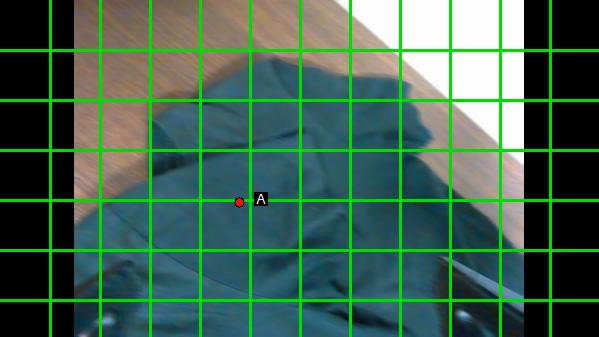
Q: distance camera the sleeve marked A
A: About 332 mm.
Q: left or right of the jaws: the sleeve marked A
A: Left.
